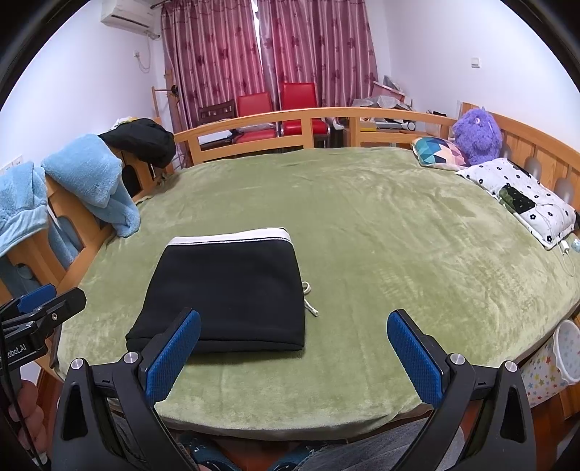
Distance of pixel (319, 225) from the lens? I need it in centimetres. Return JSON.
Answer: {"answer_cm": 60.9}
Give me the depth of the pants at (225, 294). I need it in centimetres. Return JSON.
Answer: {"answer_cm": 37.7}
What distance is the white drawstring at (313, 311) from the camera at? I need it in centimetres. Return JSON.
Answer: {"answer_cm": 38.1}
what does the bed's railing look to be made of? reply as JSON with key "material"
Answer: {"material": "wood"}
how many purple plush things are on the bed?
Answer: There is one purple plush thing on the bed.
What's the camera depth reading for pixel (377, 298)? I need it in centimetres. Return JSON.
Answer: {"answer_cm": 39.2}
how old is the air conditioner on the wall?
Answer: can't tell its age from a photo
